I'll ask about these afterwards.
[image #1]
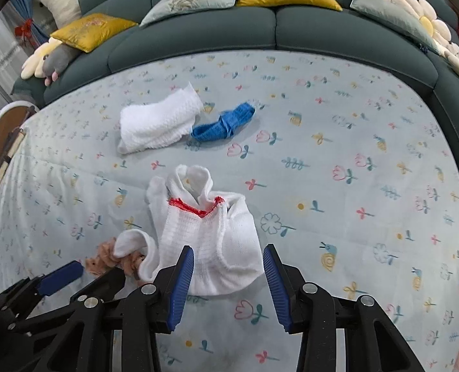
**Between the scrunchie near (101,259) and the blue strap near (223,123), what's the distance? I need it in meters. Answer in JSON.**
{"answer_m": 0.165}

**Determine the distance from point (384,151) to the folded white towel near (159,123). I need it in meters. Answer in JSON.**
{"answer_m": 0.236}

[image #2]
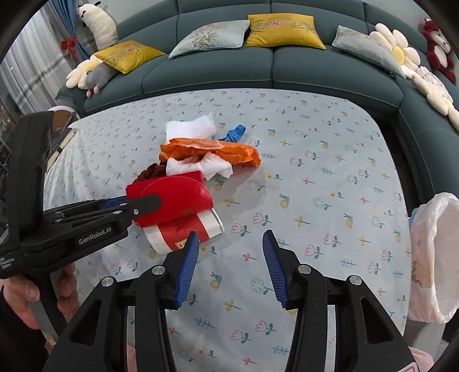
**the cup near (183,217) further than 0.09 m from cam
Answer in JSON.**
{"answer": true}

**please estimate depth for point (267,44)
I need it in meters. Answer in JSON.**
{"answer_m": 0.676}

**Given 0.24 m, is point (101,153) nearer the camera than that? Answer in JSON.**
{"answer": false}

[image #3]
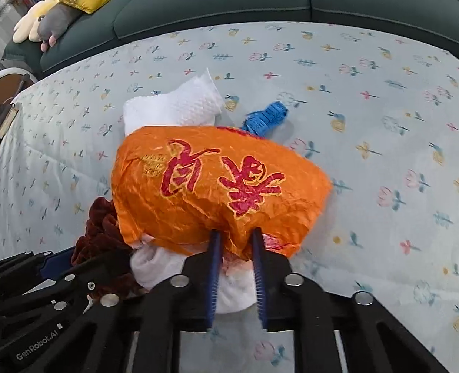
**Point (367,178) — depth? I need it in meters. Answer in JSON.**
{"answer_m": 0.149}

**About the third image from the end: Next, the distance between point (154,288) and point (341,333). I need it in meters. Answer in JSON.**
{"answer_m": 0.135}

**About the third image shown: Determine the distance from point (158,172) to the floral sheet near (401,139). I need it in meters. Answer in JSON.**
{"answer_m": 0.188}

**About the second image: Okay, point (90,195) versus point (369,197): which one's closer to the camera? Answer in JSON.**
{"answer": "point (369,197)"}

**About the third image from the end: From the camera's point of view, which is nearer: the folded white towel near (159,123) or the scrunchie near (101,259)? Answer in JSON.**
{"answer": "scrunchie"}

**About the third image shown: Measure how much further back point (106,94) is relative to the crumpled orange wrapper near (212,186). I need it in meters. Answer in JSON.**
{"answer_m": 0.159}

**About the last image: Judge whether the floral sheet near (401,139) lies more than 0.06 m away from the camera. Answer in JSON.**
{"answer": true}

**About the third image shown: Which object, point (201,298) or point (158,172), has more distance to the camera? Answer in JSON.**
{"answer": "point (158,172)"}

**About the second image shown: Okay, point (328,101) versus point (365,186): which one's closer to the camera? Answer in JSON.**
{"answer": "point (365,186)"}

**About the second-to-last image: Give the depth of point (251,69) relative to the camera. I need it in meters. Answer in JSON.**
{"answer_m": 0.654}

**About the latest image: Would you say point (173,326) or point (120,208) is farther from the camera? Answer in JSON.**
{"answer": "point (120,208)"}

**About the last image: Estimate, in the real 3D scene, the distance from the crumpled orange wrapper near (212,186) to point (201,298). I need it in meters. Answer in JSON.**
{"answer_m": 0.056}

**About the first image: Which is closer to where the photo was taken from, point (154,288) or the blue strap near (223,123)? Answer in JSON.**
{"answer": "point (154,288)"}

